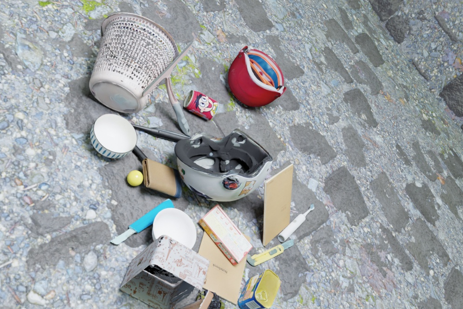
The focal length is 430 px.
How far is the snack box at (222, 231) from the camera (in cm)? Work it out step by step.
Opposite edges: (207, 212), (244, 257)
Actual size: about 16.0 cm
Apparent size = sqrt((244 - 207)^2 + (257 - 212)^2) = 58 px
Depth = focal length * actual size / apparent size = 430 * 16.0 / 58 = 118.6 cm
